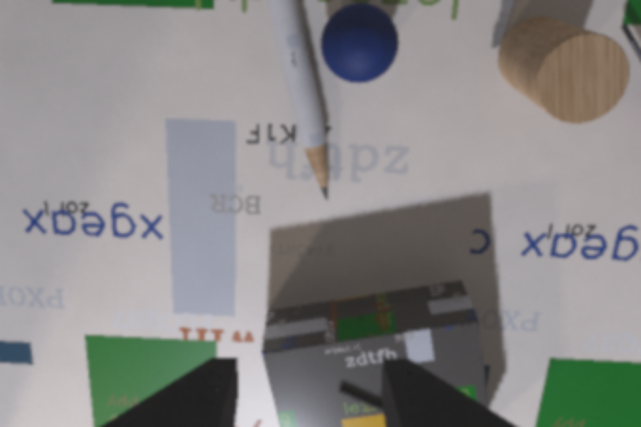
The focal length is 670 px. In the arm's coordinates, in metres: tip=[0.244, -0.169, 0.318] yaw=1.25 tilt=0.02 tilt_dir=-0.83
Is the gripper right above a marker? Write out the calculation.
Marker: at (296, 64)
Going straight down, the gripper lands at: (314, 69)
Error right in the image ≈ -0.011 m
Error up in the image ≈ 0.005 m
Image right, in the arm's axes = (cos(yaw), sin(yaw)) = (cos(1.25), sin(1.25)) = (0.315, 0.949)
Image up, in the arm's axes = (-sin(yaw), cos(yaw)) = (-0.949, 0.315)
Move = error right × image right + error up × image up = -0.011 × (0.315, 0.949) + 0.005 × (-0.949, 0.315) = (-0.008, -0.009) m
Target = tip + move = (0.244, -0.169) + (-0.008, -0.009) = (0.236, -0.178) m
Length of the move = √((-0.008)² + (-0.009)²) = 0.012 m
Lined up (within 0.02 m)? 0.012 < 0.02, so yes
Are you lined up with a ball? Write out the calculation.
Ball: at (359, 42)
Going straight down, the gripper lands at: (314, 69)
Error right in the image ≈ 0.022 m
Error up in the image ≈ 0.021 m
Image right, in the arm's axes = (cos(yaw), sin(yaw)) = (cos(1.25), sin(1.25)) = (0.315, 0.949)
Image up, in the arm's axes = (-sin(yaw), cos(yaw)) = (-0.949, 0.315)
Move = error right × image right + error up × image up = 0.022 × (0.315, 0.949) + 0.021 × (-0.949, 0.315) = (-0.013, 0.027) m
Target = tip + move = (0.244, -0.169) + (-0.013, 0.027) = (0.231, -0.142) m
Length of the move = √((-0.013)² + 0.027²) = 0.030 m
Lined up (within 0.02 m)? 0.030 ≥ 0.02, so no
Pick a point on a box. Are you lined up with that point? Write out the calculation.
Box: at (350, 358)
Going straight down, the gripper lands at: (314, 69)
Error right in the image ≈ 0.023 m
Error up in the image ≈ -0.166 m
Image right, in the arm's axes = (cos(yaw), sin(yaw)) = (cos(1.25), sin(1.25)) = (0.315, 0.949)
Image up, in the arm's axes = (-sin(yaw), cos(yaw)) = (-0.949, 0.315)
Move = error right × image right + error up × image up = 0.023 × (0.315, 0.949) + (-0.166) × (-0.949, 0.315) = (0.165, -0.030) m
Target = tip + move = (0.244, -0.169) + (0.165, -0.030) = (0.409, -0.199) m
Length of the move = √(0.165² + (-0.030)²) = 0.168 m
Lined up (within 0.02 m)? 0.168 ≥ 0.02, so no
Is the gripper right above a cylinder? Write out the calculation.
Cylinder: at (564, 68)
Going straight down, the gripper lands at: (314, 69)
Error right in the image ≈ 0.117 m
Error up in the image ≈ 0.013 m
Image right, in the arm's axes = (cos(yaw), sin(yaw)) = (cos(1.25), sin(1.25)) = (0.315, 0.949)
Image up, in the arm's axes = (-sin(yaw), cos(yaw)) = (-0.949, 0.315)
Move = error right × image right + error up × image up = 0.117 × (0.315, 0.949) + 0.013 × (-0.949, 0.315) = (0.025, 0.115) m
Target = tip + move = (0.244, -0.169) + (0.025, 0.115) = (0.269, -0.054) m
Length of the move = √(0.025² + 0.115²) = 0.118 m
Lined up (within 0.02 m)? 0.118 ≥ 0.02, so no
